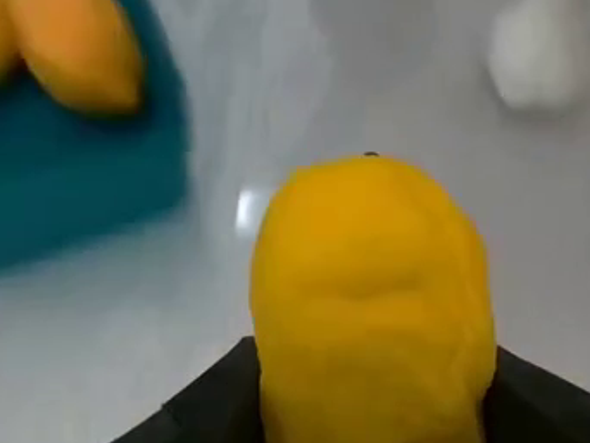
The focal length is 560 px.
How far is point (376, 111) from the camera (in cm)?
27.6
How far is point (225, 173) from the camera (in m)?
0.26
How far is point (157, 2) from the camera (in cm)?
29.5
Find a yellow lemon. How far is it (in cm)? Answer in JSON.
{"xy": [370, 297], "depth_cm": 8.4}
